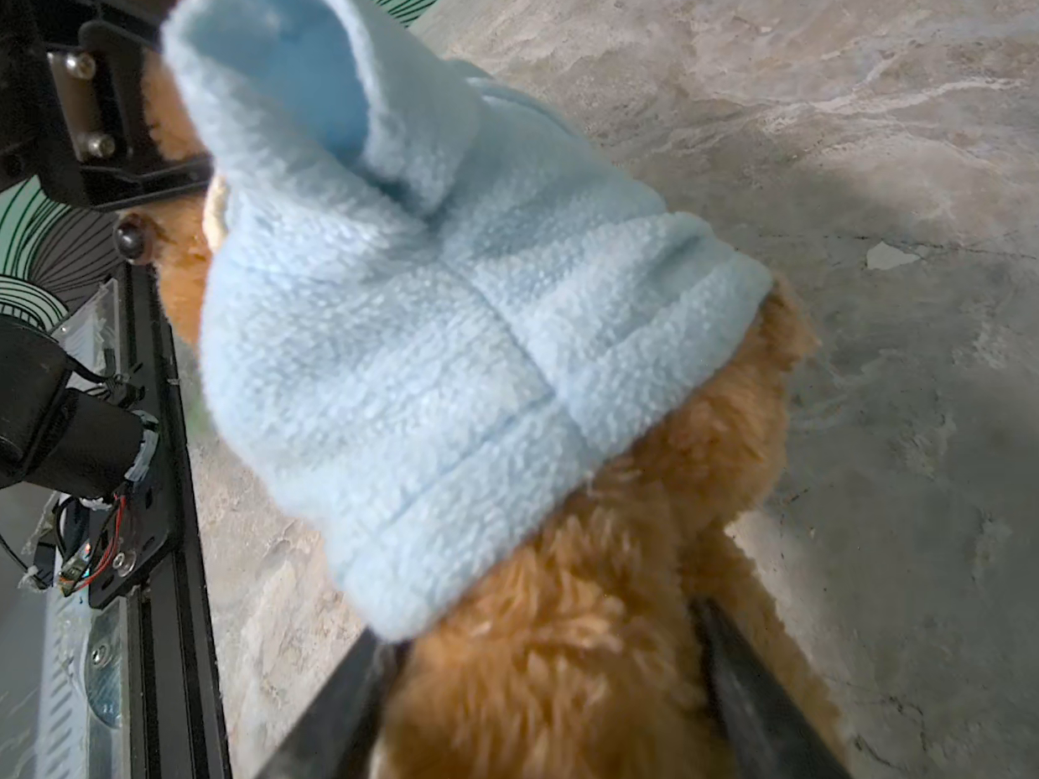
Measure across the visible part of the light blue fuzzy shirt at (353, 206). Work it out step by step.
Physical size ≈ 8.0 cm
Opposite edges: (177, 8), (591, 474)
Apparent size = √((591 - 177)² + (474 - 8)²) = 623 px
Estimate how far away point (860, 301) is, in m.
0.263
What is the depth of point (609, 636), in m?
0.073
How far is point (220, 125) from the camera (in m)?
0.074
